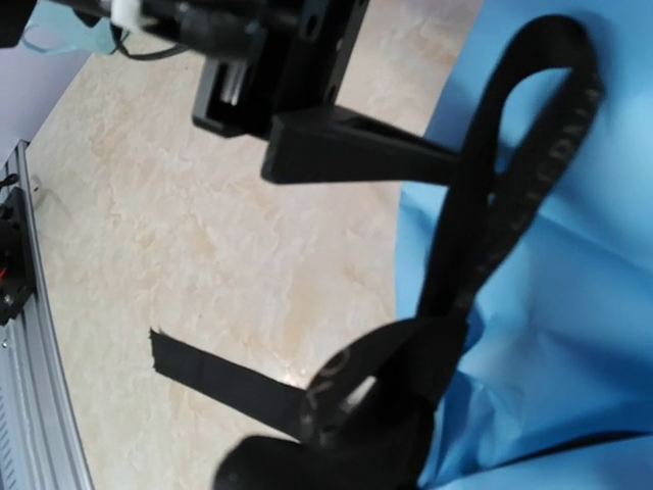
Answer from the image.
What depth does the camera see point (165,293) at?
36.4 centimetres
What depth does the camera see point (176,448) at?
30.9 centimetres
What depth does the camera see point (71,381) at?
40.4 centimetres
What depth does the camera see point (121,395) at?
35.7 centimetres
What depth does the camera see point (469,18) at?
28.6 centimetres
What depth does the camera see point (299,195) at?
31.8 centimetres
